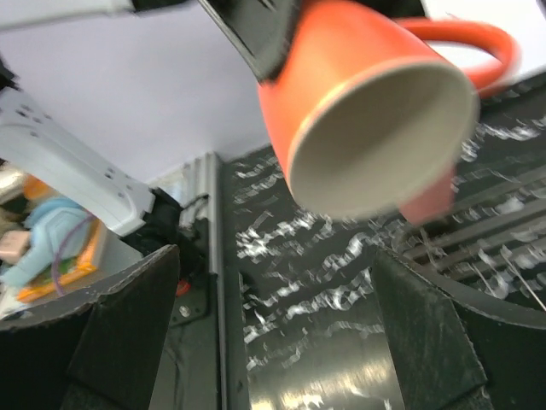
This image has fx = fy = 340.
Q: Depth check: is the point at (210, 75) in front of the point at (60, 316) from the camera's point of view? (Y/N)
A: N
Q: What's the camera's distance to the point at (317, 303)?
A: 16.6 inches
Q: Tell me how far it is between the point at (401, 197) and the point at (255, 243).
A: 15.4 inches
Q: How much farther away does the point at (255, 243) sit than the point at (453, 37)?
A: 14.8 inches
Q: Looking at this photo, what's the depth of the point at (401, 197)?
A: 6.3 inches
Q: what is distance of the point at (132, 109) to the camera
A: 26.8 inches
